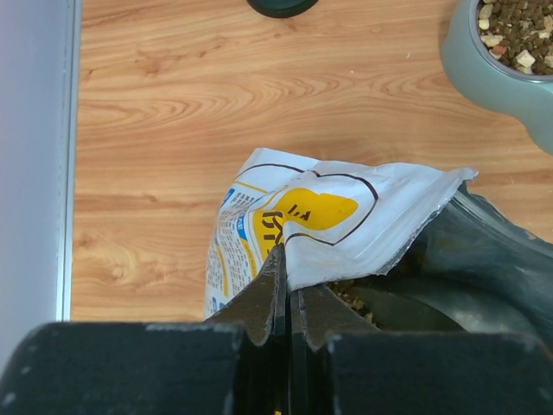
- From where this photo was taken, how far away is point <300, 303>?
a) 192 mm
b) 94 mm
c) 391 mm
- b
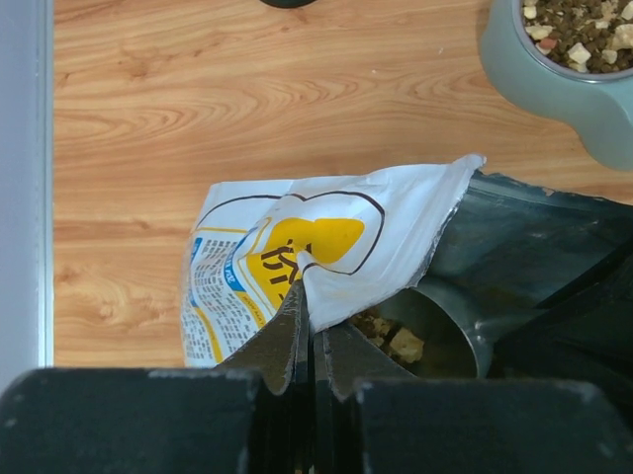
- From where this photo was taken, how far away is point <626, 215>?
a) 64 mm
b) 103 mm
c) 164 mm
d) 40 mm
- c
